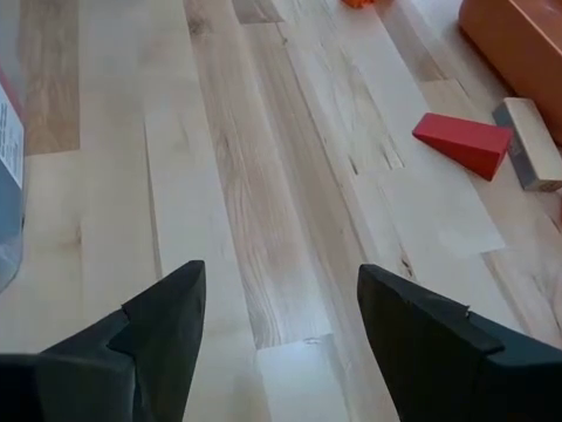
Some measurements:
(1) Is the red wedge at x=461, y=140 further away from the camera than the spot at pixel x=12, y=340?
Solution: Yes.
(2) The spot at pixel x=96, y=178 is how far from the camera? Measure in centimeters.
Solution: 23.4 centimeters.
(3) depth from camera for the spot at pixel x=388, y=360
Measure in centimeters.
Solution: 9.0 centimeters.
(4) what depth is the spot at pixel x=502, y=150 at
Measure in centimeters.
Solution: 27.0 centimeters.
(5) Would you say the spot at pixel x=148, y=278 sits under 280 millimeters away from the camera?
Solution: Yes.
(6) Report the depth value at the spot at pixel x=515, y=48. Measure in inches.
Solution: 12.3 inches.
